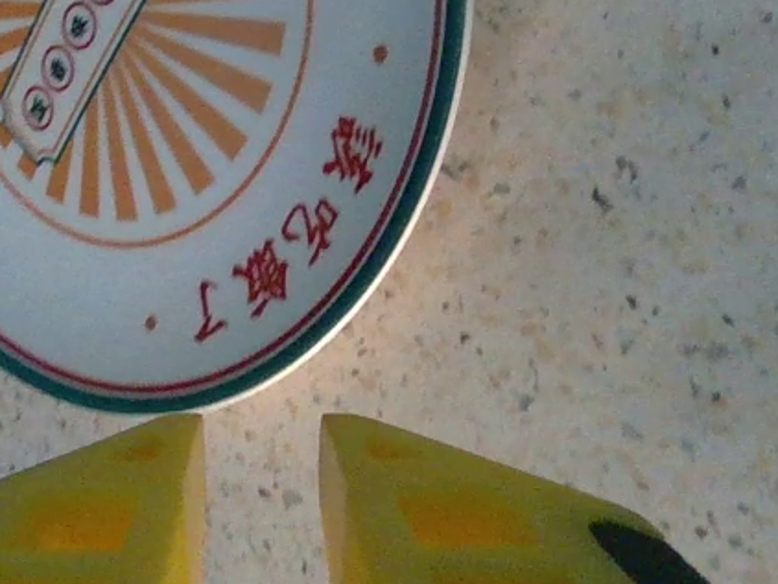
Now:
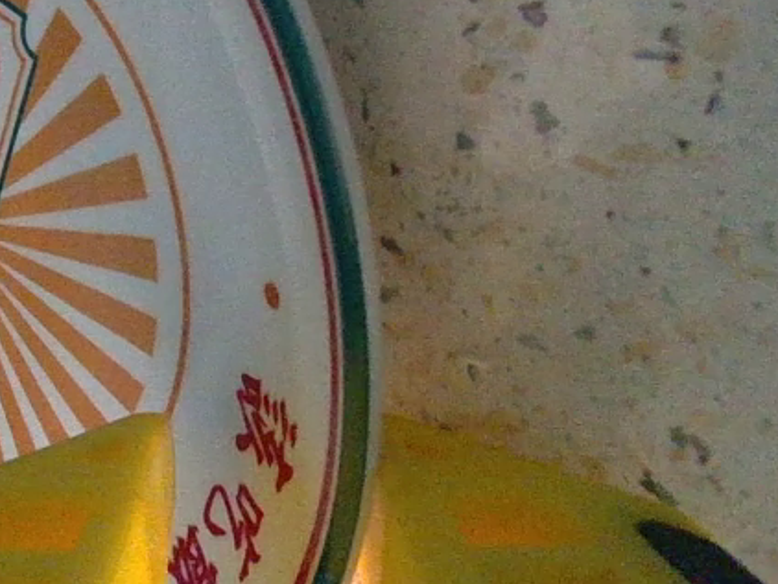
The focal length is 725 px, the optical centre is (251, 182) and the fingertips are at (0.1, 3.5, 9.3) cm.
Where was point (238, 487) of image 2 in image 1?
[318, 201]
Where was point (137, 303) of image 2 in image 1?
[257, 72]
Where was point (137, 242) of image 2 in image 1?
[270, 25]
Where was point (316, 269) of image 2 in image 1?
[425, 33]
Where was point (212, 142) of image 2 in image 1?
out of view
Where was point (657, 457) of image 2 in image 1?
[605, 177]
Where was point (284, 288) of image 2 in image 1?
[393, 48]
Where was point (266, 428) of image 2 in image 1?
[353, 152]
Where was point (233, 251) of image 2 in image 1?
[353, 27]
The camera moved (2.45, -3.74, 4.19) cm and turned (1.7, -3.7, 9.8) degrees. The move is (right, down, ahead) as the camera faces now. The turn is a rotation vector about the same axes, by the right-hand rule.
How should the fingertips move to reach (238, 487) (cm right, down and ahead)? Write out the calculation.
Same point in image 1: (318, 201)
Lens distortion: small
Without the rotation = (318, 201) rotated by (-1.7, 3.7, -9.8) degrees = (370, 207)
Disparity in y = 207 - 487 = -280 px
Pixels from centre = 207 - 182 = 25 px
Depth = (focal length · move down - pixels from centre · move ahead) / disparity = (725 · (-3.74) - 25 · 4.19) / (-280) = (-2711.5 - 104.75) / (-280) = -2816.25 / (-280) = 10.1 cm
Right of the camera = (x - centre x) · depth / focal length = (238 - 251) · 10.1 / 725 = -0.2 cm
Down from the camera = (y - centre y) · depth / focal length = (487 - 182) · 10.1 / 725 = 4.2 cm
From the fingertips = (right, down, depth) - fingertips = (-0.2, 4.2, 10.1) - (0.1, 3.5, 9.3) = (-0.3, 0.7, 0.8) cm
Would the fingertips close on that exact spot? maybe
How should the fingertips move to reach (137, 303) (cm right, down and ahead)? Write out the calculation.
Same point in image 1: (257, 72)
Lens distortion: small
Without the rotation = (257, 72) rotated by (-1.7, 3.7, -9.8) degrees = (287, 90)
Disparity in y = 90 - 303 = -213 px
Pixels from centre = 90 - 182 = -92 px
Depth = (focal length · move down - pixels from centre · move ahead) / disparity = (725 · (-3.74) - (-92) · 4.19) / (-213) = (-2711.5 - (-385.48)) / (-213) = -2326.02 / (-213) = 10.9 cm
Right of the camera = (x - centre x) · depth / focal length = (137 - 251) · 10.9 / 725 = -1.7 cm
Down from the camera = (y - centre y) · depth / focal length = (303 - 182) · 10.9 / 725 = 1.8 cm
From the fingertips = (right, down, depth) - fingertips = (-1.7, 1.8, 10.9) - (0.1, 3.5, 9.3) = (-1.8, -1.7, 1.6) cm
Would the fingertips close on that exact spot? no
